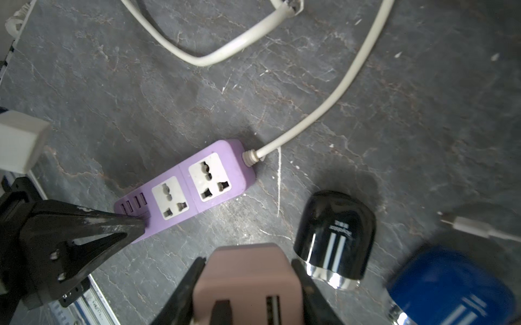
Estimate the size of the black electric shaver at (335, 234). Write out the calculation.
Physical size ≈ 6.6 cm
Edges: (322, 280), (347, 195)
Apparent size = √((347 - 322)² + (280 - 195)²) = 89 px
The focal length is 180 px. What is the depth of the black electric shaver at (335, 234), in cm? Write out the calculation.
Distance from the camera = focal length · physical size / apparent size = 180 · 6.6 / 89 = 13.3 cm
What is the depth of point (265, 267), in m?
0.075
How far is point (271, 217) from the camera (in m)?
0.185
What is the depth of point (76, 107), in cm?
24.2
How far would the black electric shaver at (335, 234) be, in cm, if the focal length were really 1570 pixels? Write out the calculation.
Distance from the camera = focal length · physical size / apparent size = 1570 · 6.6 / 89 = 116.4 cm
